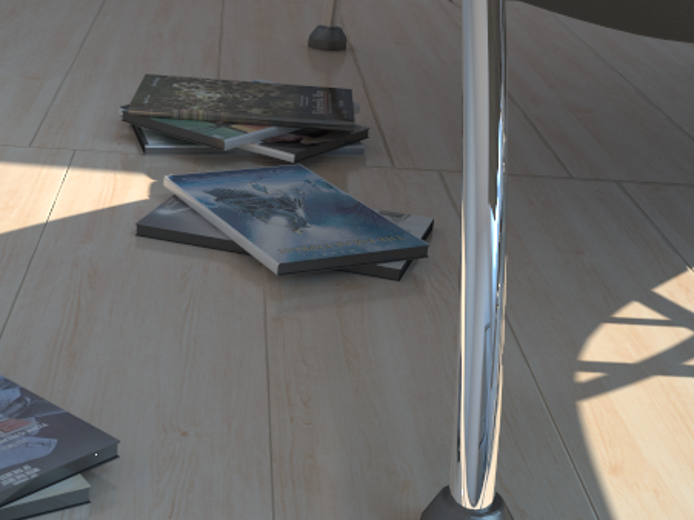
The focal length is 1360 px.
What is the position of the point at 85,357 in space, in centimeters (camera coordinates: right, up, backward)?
(-24, -9, -124)

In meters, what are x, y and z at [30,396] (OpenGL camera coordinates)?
(-0.26, -0.11, -1.10)

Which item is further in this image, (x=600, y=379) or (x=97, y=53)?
(x=97, y=53)

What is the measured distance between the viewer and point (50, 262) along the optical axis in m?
1.45

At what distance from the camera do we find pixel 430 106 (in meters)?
2.23

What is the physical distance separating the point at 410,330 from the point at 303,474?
318 millimetres

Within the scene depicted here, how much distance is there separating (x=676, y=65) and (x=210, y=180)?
4.40 feet

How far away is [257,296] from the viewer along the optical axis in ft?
4.64

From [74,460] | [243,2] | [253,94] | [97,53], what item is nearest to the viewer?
[74,460]

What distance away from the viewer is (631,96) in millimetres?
2414

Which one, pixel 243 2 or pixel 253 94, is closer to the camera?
pixel 253 94

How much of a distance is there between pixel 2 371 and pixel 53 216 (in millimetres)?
417

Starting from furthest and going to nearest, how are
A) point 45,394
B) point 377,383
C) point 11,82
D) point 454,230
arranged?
point 11,82
point 454,230
point 377,383
point 45,394

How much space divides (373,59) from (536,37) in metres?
0.48

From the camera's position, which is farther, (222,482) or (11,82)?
(11,82)

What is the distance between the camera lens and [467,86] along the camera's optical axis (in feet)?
3.31

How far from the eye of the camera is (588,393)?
1.27 metres

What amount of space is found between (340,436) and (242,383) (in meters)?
0.12

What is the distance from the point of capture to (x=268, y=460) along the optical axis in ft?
3.59

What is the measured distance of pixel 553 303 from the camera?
4.80 ft

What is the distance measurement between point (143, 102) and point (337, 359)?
72cm

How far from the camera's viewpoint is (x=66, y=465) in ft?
3.32

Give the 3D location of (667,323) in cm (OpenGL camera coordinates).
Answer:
(33, -7, -144)
